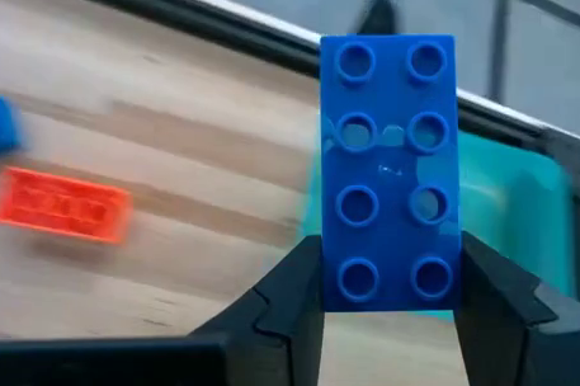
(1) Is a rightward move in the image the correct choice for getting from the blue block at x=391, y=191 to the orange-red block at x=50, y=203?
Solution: no
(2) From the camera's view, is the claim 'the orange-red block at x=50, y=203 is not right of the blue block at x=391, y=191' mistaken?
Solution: no
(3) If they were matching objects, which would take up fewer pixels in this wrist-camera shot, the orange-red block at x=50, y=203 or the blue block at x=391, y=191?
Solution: the orange-red block
